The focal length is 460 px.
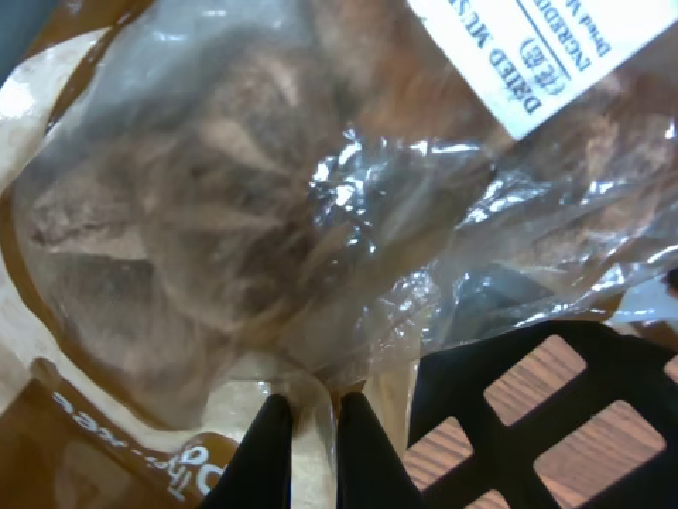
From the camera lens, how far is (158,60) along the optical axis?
10.4cm

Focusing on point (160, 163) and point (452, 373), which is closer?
point (160, 163)

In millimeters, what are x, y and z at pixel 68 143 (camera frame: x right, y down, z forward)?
(-66, -27, 107)

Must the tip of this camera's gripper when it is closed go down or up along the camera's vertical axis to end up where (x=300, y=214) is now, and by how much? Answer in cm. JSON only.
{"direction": "up", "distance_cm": 4.5}

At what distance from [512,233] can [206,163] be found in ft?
0.281

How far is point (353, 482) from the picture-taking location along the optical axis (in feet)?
0.203

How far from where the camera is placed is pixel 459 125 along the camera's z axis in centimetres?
11.8

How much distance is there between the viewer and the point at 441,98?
0.116 m

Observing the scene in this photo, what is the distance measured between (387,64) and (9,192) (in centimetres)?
10.1

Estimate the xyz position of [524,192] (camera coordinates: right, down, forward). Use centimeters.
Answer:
(5.0, -1.7, 12.8)

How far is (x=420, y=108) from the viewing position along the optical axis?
117mm

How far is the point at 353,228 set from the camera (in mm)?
127

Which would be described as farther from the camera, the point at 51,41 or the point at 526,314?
the point at 526,314

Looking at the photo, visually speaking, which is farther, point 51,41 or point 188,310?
point 188,310

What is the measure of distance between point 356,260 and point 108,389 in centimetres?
8.6

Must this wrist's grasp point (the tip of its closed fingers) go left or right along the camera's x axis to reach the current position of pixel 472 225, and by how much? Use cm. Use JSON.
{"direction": "right", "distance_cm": 4.4}

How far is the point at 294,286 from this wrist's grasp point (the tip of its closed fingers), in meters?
0.045

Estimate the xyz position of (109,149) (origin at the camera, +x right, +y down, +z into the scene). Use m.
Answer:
(-0.057, -0.026, 0.109)

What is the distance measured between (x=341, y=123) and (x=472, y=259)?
2.10 inches

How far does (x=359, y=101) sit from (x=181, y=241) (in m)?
0.062

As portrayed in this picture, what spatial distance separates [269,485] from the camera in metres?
0.060

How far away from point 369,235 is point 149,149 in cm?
6.2

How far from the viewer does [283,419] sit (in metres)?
0.079

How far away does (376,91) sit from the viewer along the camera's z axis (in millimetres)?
115

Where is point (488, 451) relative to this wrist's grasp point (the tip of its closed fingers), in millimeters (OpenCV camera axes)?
(46, 18, 27)
